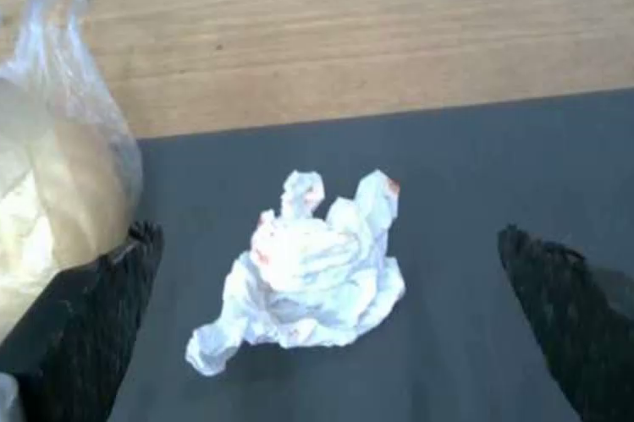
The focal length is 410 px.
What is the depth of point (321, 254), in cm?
15.3
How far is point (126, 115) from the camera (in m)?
0.22
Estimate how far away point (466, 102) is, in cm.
21.8
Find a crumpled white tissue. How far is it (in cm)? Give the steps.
Pixel: (311, 273)
Endpoints: (249, 248), (379, 323)
Span in the image = sqrt((379 - 249)^2 + (323 - 248)^2) = 150 px
True span: about 5.5 cm
Depth = focal length * true span / span in the image = 410 * 5.5 / 150 = 15.0 cm
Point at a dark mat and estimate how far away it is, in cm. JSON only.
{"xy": [443, 408], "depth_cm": 15.1}
